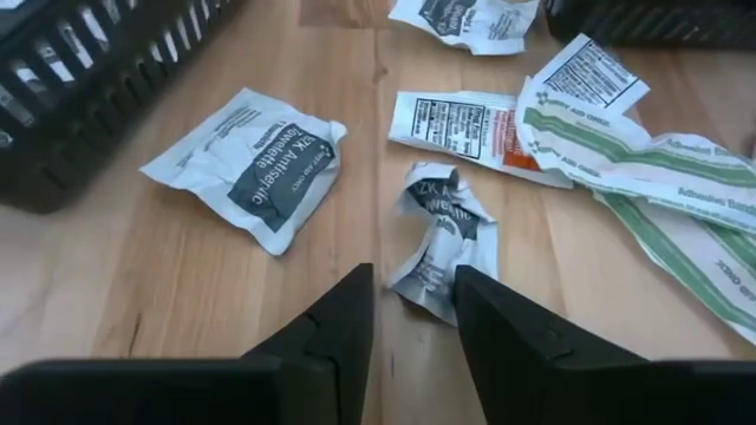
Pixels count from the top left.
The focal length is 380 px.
1. Is the flatter antiseptic sachet seen at x=252, y=164 located at the right of the gripper, in this picture?
1. No
2. Yes
1
2. Shift needed to aim at the crumpled sachet seen at x=436, y=240, excluding any forward motion? Use cm. Round it.
1cm right, 1cm up
3. Along the tool's pointing axis, how far past the tip is the flatter antiseptic sachet seen at x=252, y=164?
1. 2cm
2. 1cm
3. 10cm
4. 5cm
1
